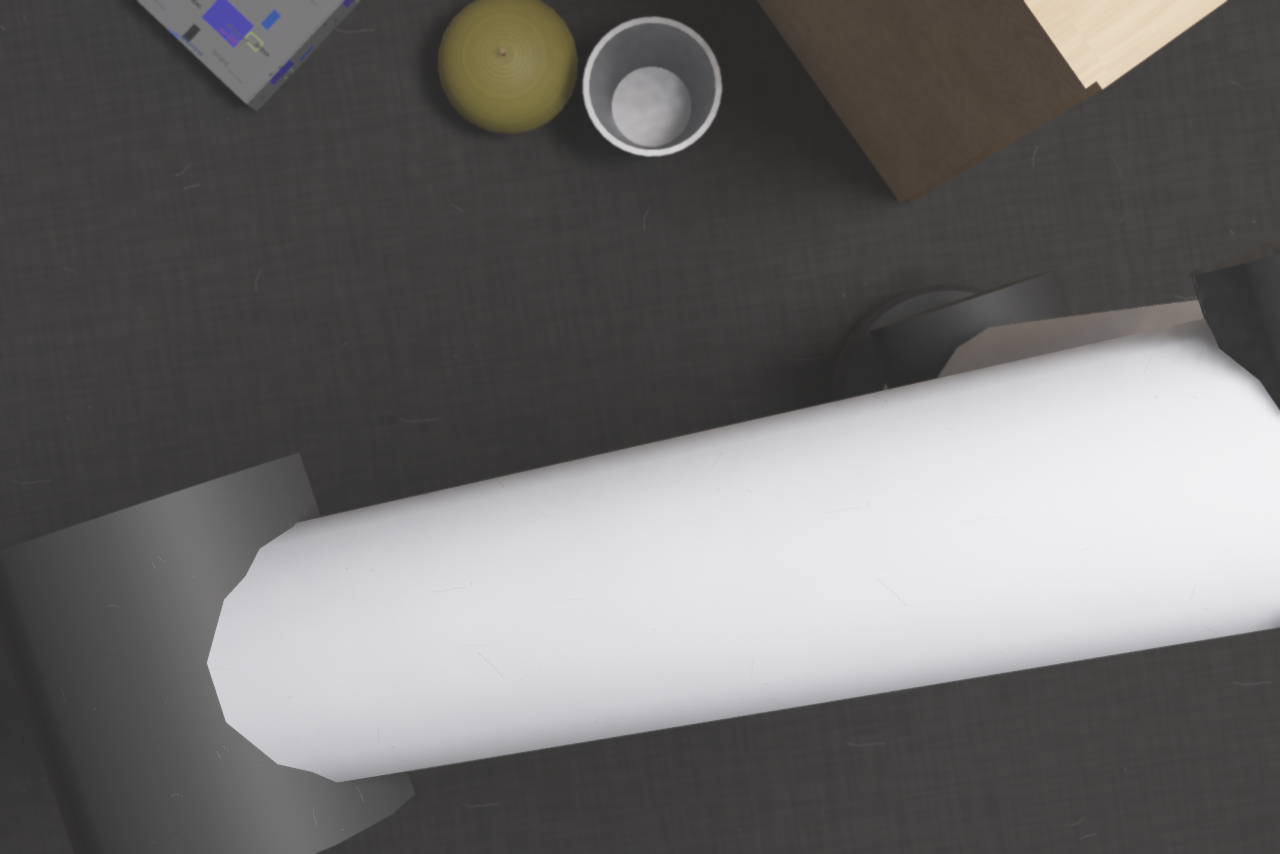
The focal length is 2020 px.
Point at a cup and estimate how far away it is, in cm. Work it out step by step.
Location: (652, 86)
Edge pixels: (583, 86), (720, 86)
Span in the image = 720 - 583 = 137 px
Physical span ≈ 7.4 cm
Distance from the camera = focal length * physical span / span in the image = 2020 * 7.4 / 137 = 109.1 cm
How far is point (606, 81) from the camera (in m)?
1.142
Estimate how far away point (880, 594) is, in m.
0.475
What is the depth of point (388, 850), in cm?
119.5
